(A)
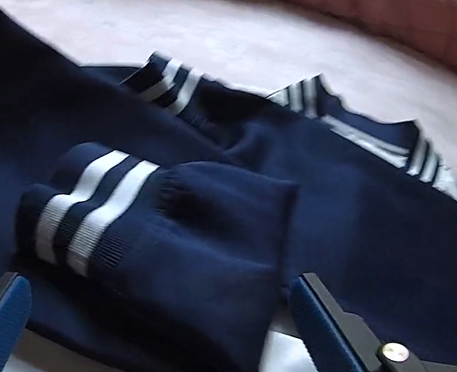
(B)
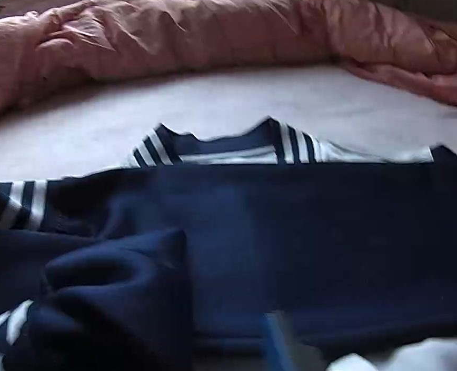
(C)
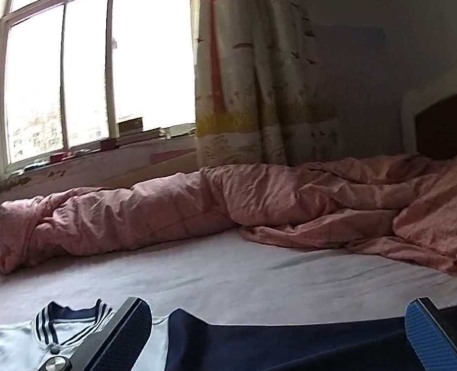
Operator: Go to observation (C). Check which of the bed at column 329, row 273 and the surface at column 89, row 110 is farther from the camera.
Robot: the surface at column 89, row 110
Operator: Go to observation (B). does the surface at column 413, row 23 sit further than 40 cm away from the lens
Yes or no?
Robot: yes
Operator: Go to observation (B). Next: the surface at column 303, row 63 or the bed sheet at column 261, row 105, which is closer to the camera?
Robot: the bed sheet at column 261, row 105
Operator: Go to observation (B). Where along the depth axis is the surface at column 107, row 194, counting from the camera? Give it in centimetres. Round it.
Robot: around 26 cm
